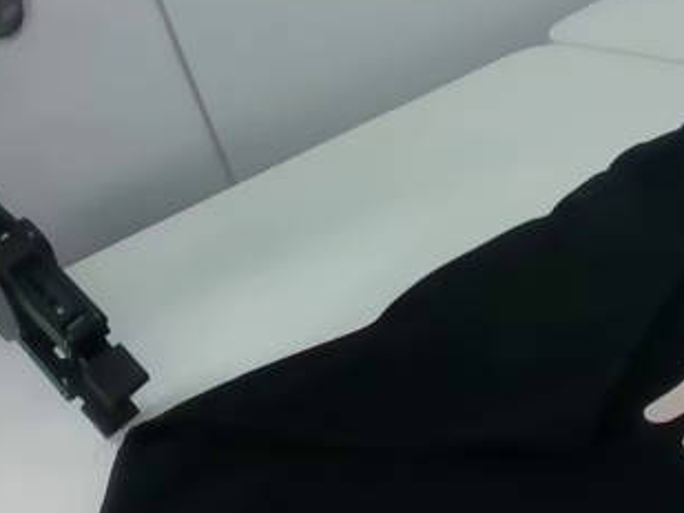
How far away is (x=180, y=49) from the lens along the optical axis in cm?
85.2

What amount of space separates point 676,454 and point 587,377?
0.198 feet

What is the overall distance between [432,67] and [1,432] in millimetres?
421

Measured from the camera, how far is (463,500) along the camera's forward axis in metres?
0.443

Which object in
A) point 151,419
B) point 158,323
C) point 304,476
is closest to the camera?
point 304,476

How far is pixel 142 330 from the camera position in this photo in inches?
26.36

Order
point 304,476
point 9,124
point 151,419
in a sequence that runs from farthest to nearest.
point 9,124 → point 151,419 → point 304,476

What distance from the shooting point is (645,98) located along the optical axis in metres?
0.718

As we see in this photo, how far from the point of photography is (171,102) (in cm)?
85.8

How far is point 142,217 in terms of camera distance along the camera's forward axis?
0.869 m

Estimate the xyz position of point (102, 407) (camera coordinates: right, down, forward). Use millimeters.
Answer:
(-98, 62, 551)

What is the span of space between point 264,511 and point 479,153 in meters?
0.313

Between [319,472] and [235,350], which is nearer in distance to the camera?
[319,472]

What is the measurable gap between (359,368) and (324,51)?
388 mm

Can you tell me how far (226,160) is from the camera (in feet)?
2.884

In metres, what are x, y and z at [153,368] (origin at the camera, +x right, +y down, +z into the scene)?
(-0.088, 0.052, 0.625)

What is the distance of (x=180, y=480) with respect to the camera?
0.507 metres

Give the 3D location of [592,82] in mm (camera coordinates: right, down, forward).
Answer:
(143, -99, 767)

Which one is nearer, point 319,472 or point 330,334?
point 319,472

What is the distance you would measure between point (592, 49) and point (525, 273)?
29.3cm

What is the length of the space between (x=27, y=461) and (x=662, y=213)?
29.5cm

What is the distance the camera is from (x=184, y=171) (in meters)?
0.871

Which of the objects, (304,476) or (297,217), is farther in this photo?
(297,217)
